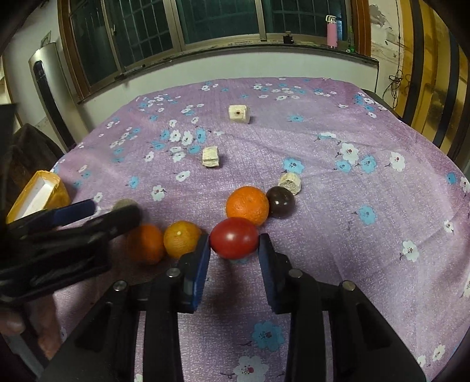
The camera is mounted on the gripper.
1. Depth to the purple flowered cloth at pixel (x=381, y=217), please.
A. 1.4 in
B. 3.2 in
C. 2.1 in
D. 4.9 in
D
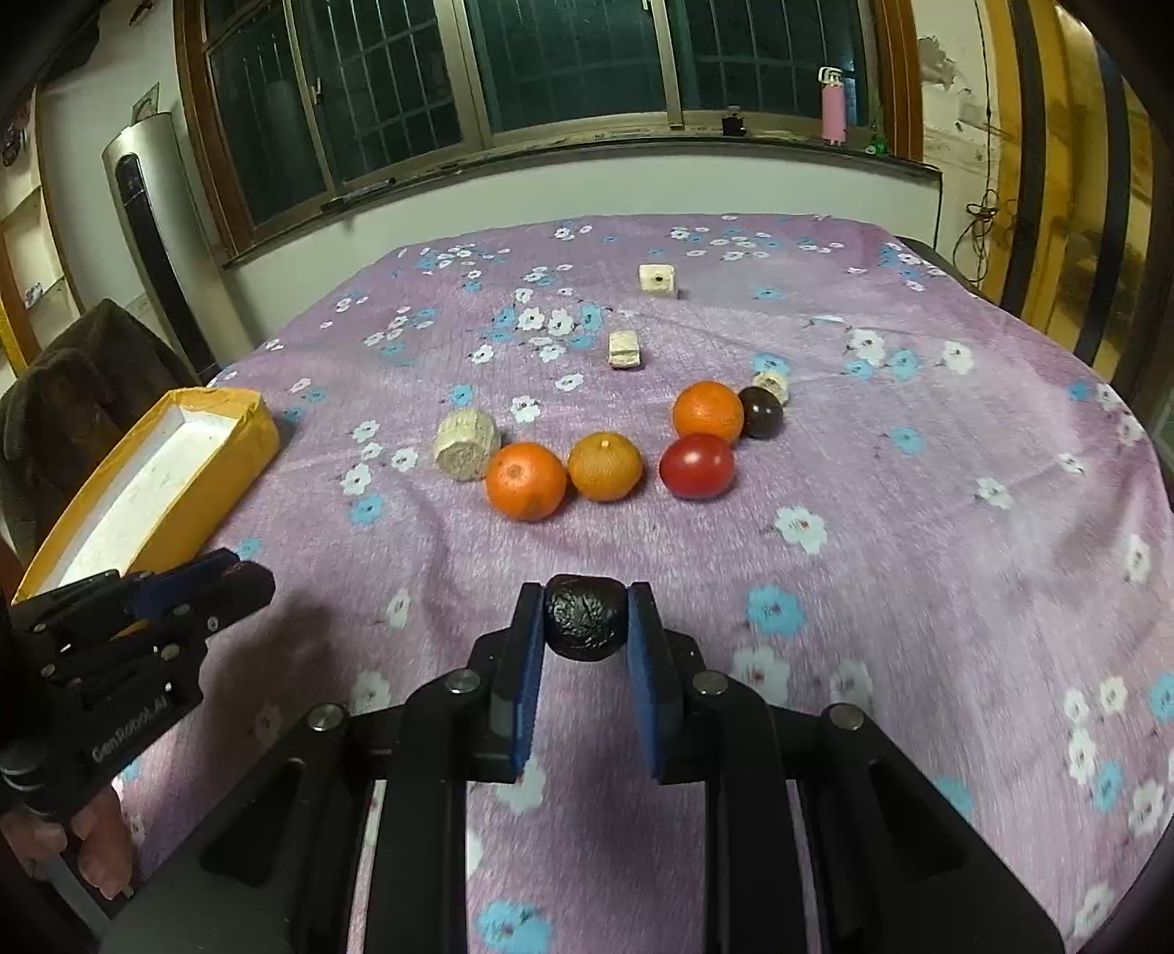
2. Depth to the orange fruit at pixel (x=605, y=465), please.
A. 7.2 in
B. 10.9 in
A
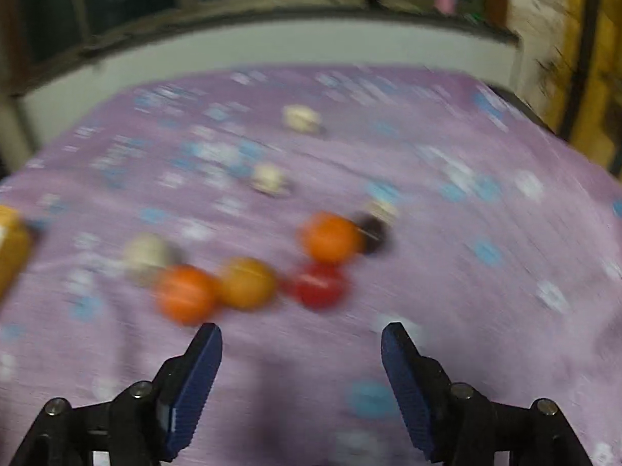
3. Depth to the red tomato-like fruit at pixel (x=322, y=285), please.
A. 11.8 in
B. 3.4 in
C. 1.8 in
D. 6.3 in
D
